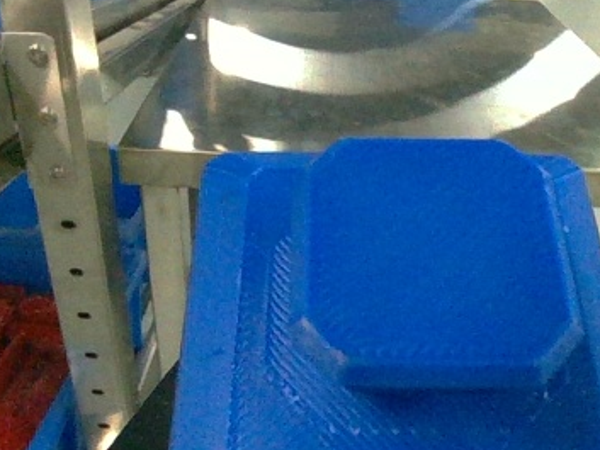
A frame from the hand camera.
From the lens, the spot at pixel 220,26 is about 0.941 meters away.
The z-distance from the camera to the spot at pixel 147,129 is 0.645 meters.
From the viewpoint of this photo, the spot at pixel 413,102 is 0.740 meters away.
